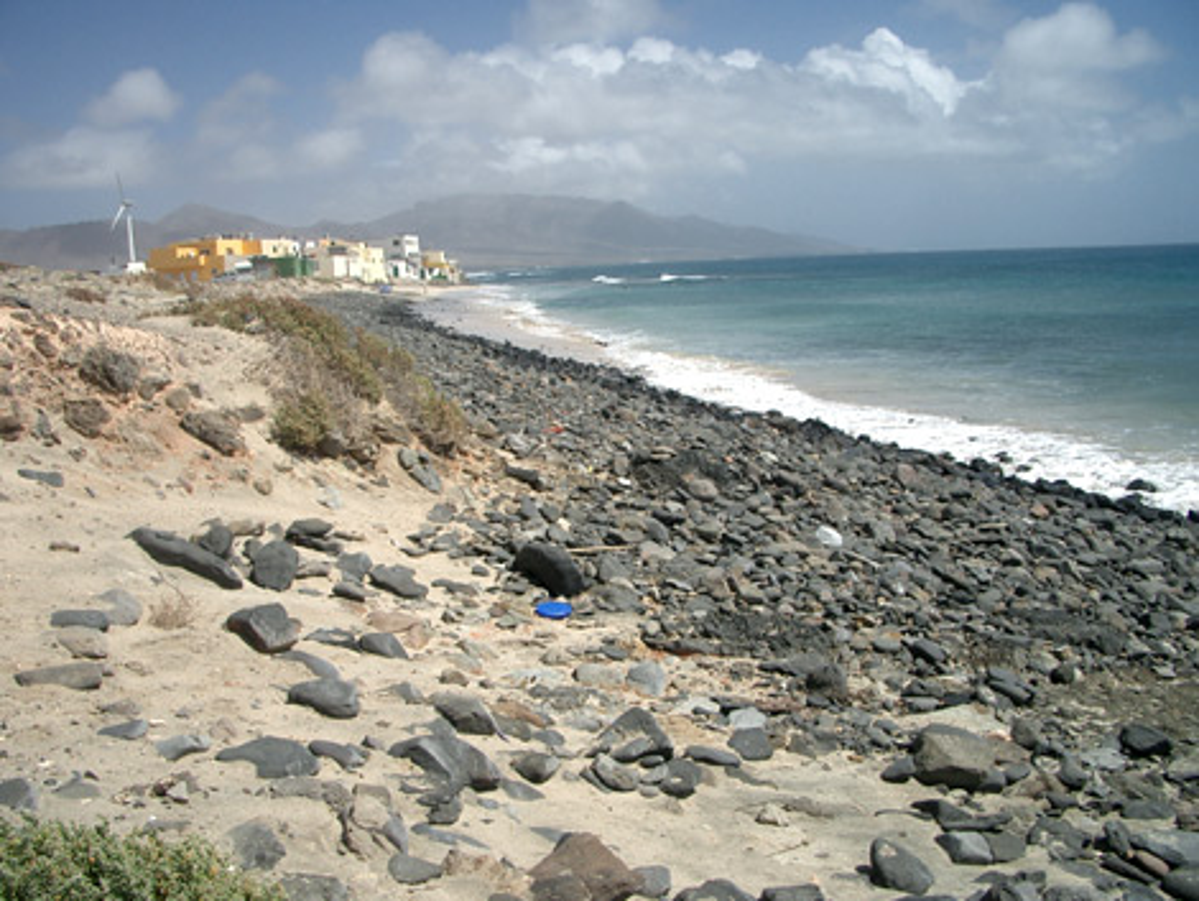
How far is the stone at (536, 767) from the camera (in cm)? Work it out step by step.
Endpoints: (510, 765), (561, 765)
Physical size ≈ 25.2 cm
Size in the image = 561 - 510 = 51 px
Focal length ≈ 920 px
Distance = focal length × physical size / size in the image = 920 × 25.2 / 51 = 454.6 cm
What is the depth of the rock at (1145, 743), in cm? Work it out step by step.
Endpoints: (1118, 740), (1171, 741)
Physical size ≈ 32.0 cm
Size in the image = √((1171 - 1118)² + (741 - 740)²) = 53 px
Distance = focal length × physical size / size in the image = 920 × 32.0 / 53 = 555.5 cm
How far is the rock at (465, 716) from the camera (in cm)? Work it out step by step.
Endpoints: (442, 691), (489, 735)
Physical size ≈ 34.0 cm
Size in the image = √((489 - 442)² + (735 - 691)²) = 64 px
Distance = focal length × physical size / size in the image = 920 × 34.0 / 64 = 488.8 cm
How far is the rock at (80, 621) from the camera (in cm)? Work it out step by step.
Endpoints: (51, 616), (110, 622)
Physical size ≈ 32.1 cm
Size in the image = √((110 - 51)² + (622 - 616)²) = 59 px
Distance = focal length × physical size / size in the image = 920 × 32.1 / 59 = 500.5 cm
